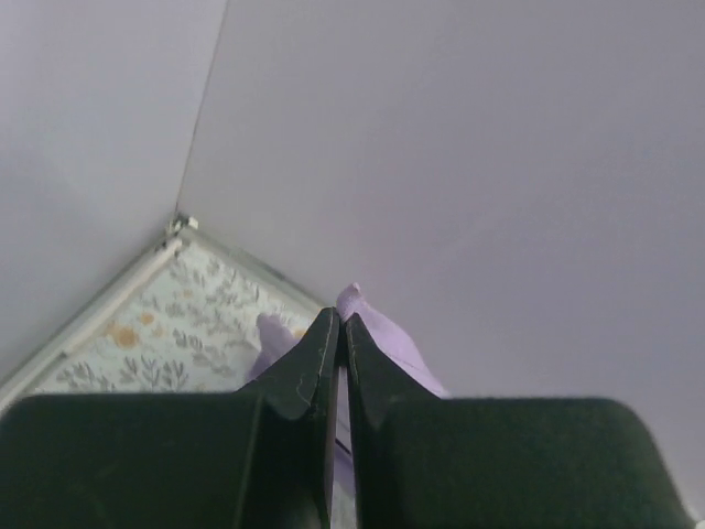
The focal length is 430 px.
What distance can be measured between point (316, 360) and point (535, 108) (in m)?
0.423

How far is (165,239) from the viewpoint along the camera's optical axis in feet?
2.269

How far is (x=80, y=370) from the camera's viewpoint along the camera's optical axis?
0.527 meters

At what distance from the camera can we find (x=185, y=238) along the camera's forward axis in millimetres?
698

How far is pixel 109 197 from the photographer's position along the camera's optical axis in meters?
0.496

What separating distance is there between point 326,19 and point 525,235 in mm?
328

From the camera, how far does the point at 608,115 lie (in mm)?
406

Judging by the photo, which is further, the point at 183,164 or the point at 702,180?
the point at 183,164

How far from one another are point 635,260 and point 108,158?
584mm

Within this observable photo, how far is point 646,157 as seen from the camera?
41.5 cm

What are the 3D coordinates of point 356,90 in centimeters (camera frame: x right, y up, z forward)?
(1.4, 19.7, 47.9)

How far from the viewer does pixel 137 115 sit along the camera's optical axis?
17.52 inches

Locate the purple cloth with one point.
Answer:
(379,325)

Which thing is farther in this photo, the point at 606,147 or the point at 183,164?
the point at 183,164

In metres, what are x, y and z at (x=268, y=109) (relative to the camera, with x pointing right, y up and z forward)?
(-0.094, 0.197, 0.535)

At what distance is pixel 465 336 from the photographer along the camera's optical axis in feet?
2.171

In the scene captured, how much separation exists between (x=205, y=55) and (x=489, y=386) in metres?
0.634

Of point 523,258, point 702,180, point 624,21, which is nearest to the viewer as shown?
point 624,21
